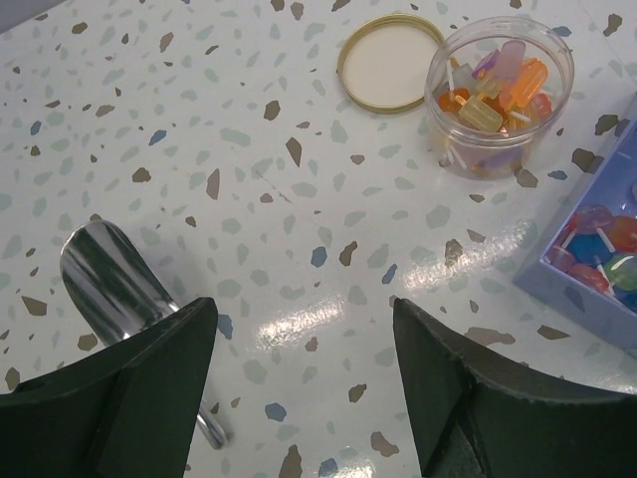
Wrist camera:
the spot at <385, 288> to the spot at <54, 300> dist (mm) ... 286
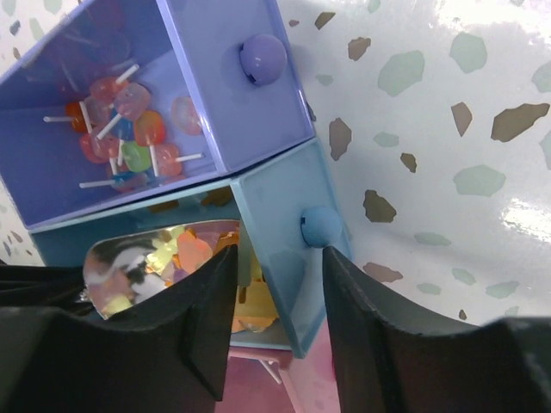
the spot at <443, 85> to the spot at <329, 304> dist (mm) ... 102
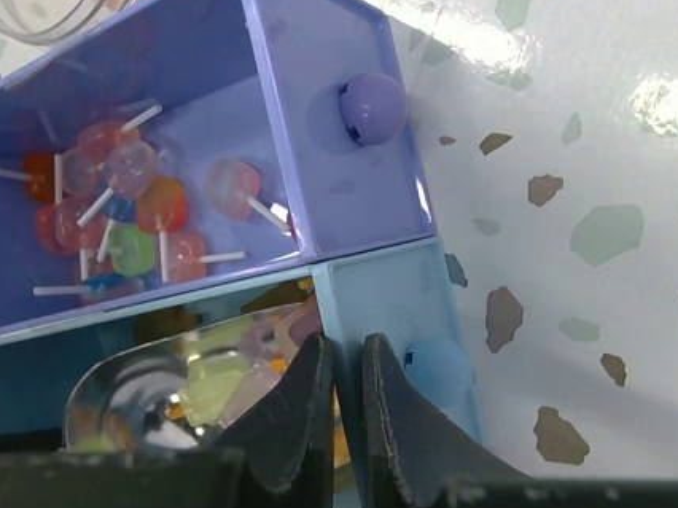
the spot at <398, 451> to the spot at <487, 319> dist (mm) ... 124
